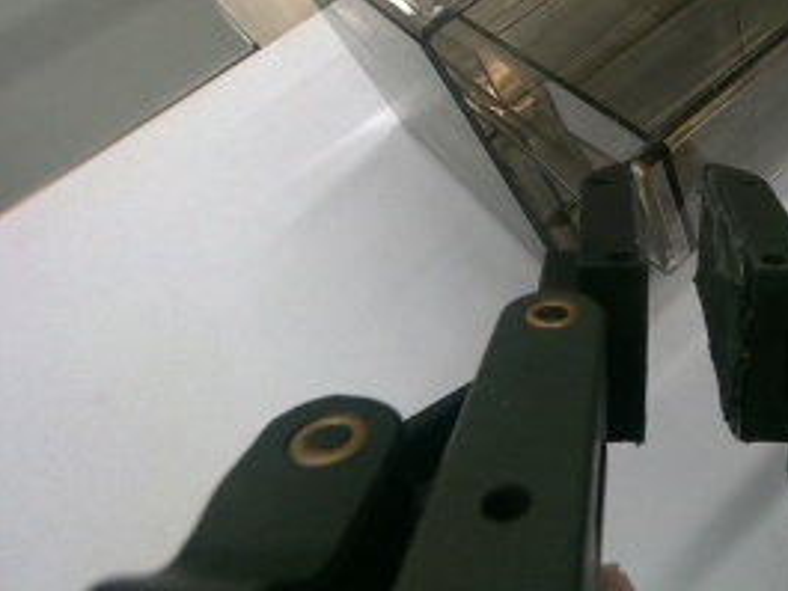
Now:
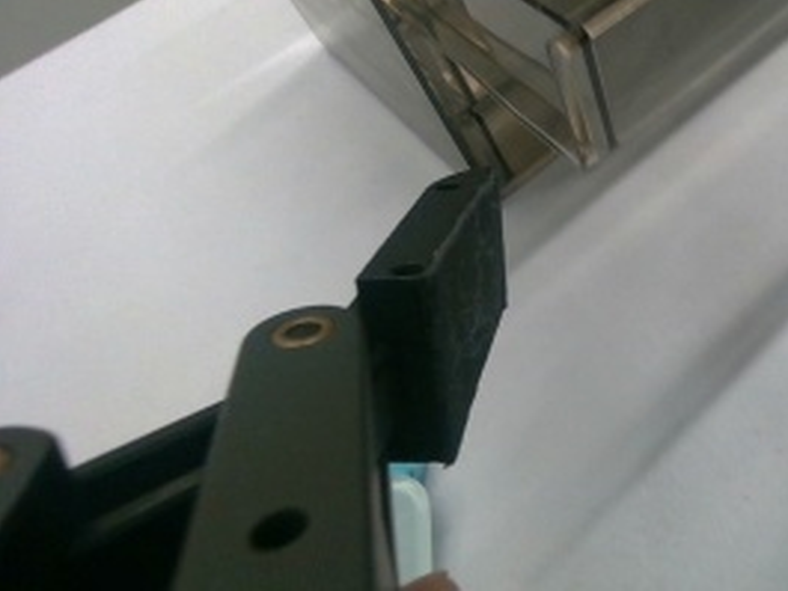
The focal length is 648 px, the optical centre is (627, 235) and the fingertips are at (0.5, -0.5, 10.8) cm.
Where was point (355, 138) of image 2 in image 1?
[434, 218]
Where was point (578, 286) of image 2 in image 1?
[668, 387]
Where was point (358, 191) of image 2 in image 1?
[439, 275]
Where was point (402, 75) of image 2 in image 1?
[488, 173]
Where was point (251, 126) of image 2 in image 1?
[334, 203]
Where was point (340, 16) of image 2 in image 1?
[413, 92]
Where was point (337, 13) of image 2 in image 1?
[410, 89]
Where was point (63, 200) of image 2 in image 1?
[161, 278]
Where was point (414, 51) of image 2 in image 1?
[507, 161]
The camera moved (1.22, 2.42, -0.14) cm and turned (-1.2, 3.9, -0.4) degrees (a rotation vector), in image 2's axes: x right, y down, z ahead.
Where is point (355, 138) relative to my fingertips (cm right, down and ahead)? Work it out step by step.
In image 1: (434, 218)
Lens distortion: small
With the camera's turn undone = (434, 218) rotated by (1.2, -3.9, 0.4) degrees = (385, 202)
Shift in y = 202 - 138 = 64 px
Pixels from centre = 202 - 235 = -33 px
Depth = (focal length * move down - pixels from centre * move ahead) / shift = (648 * 2.42 - (-33) * (-0.14)) / 64 = (1568.16 - 4.62) / 64 = 1563.54 / 64 = 24.4 cm
Right of the camera = (x - centre x) * depth / focal length = (355 - 627) * 24.4 / 648 = -10.2 cm
Down from the camera = (y - centre y) * depth / focal length = (138 - 235) * 24.4 / 648 = -3.7 cm
From the fingertips = (right, down, depth) - fingertips = (-10.2, -3.7, 24.4) - (0.5, -0.5, 10.8) = (-10.7, -3.2, 13.6) cm
Is that point where the fingertips would close? no
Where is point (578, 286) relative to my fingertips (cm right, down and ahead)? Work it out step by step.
In image 1: (668, 387)
Lens distortion: small
With the camera's turn undone = (668, 387) rotated by (1.2, -3.9, 0.4) degrees = (623, 373)
Shift in y = 373 - 286 = 87 px
Pixels from centre = 373 - 235 = 138 px
Depth = (focal length * move down - pixels from centre * move ahead) / shift = (648 * 2.42 - 138 * (-0.14)) / 87 = (1568.16 - (-19.32)) / 87 = 1587.48 / 87 = 18.2 cm
Right of the camera = (x - centre x) * depth / focal length = (578 - 627) * 18.2 / 648 = -1.4 cm
Down from the camera = (y - centre y) * depth / focal length = (286 - 235) * 18.2 / 648 = 1.4 cm
From the fingertips = (right, down, depth) - fingertips = (-1.4, 1.4, 18.2) - (0.5, -0.5, 10.8) = (-1.9, 1.9, 7.4) cm
Is that point where the fingertips would close? no
